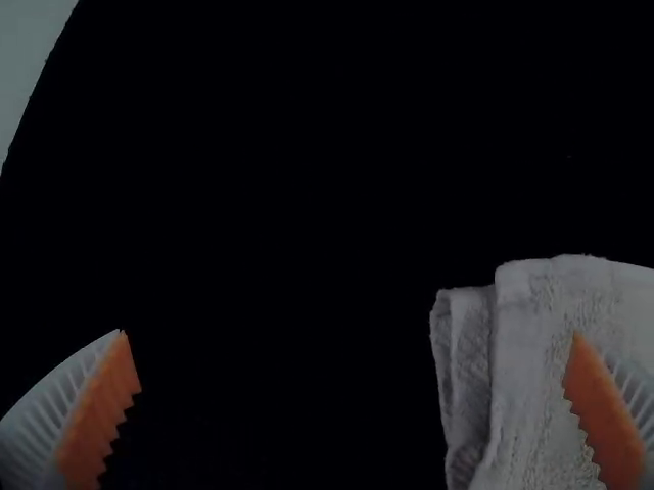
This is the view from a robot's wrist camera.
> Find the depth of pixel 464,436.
Maybe 19.4 cm.
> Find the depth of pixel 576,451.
Maybe 18.3 cm.
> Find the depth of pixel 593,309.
Maybe 20.9 cm.
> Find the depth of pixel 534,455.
Maybe 18.6 cm.
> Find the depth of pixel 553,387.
Maybe 19.4 cm.
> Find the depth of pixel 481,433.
Maybe 19.3 cm.
